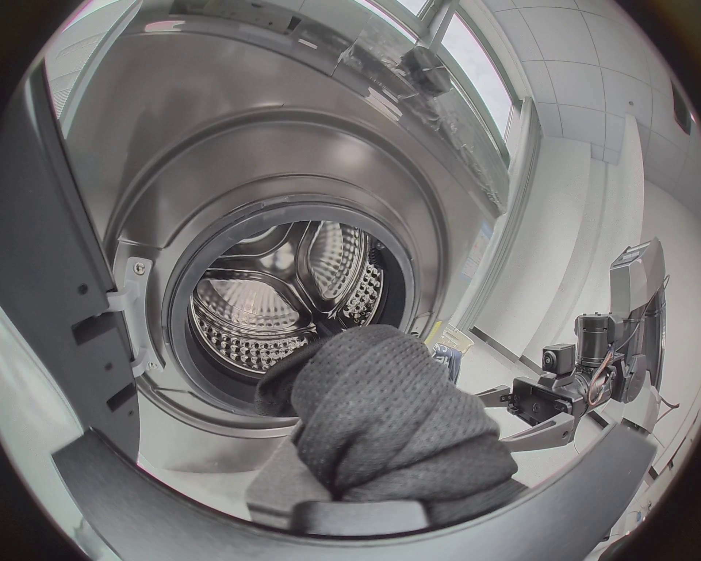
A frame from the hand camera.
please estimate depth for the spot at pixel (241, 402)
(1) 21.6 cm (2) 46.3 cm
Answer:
(1) 21.6 cm
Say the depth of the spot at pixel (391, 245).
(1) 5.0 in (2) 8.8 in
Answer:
(2) 8.8 in
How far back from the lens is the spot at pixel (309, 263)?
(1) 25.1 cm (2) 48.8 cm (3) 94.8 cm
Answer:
(2) 48.8 cm
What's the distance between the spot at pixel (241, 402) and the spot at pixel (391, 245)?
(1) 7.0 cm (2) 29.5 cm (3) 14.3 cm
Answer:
(2) 29.5 cm
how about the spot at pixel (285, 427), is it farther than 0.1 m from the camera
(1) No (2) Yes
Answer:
(2) Yes
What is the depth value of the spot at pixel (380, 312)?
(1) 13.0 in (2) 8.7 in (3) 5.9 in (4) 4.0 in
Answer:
(1) 13.0 in
